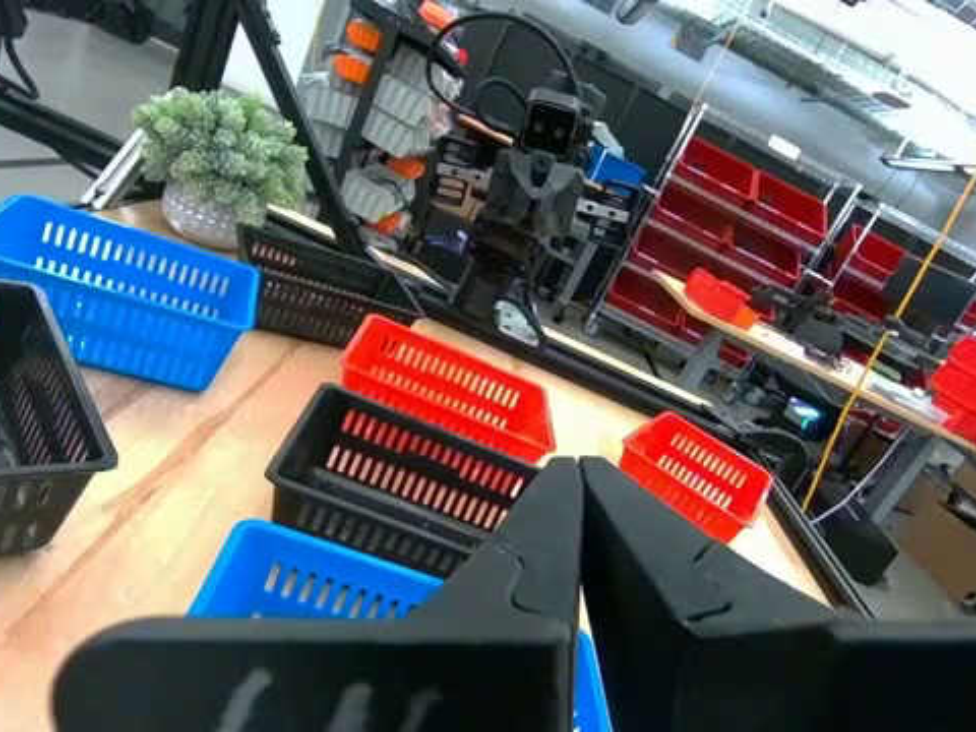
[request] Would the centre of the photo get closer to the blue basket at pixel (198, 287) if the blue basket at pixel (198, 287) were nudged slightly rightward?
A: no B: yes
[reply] B
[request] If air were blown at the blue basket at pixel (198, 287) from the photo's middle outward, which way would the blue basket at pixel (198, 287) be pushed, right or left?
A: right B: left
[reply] B
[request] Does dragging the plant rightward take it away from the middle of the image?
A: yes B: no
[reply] B
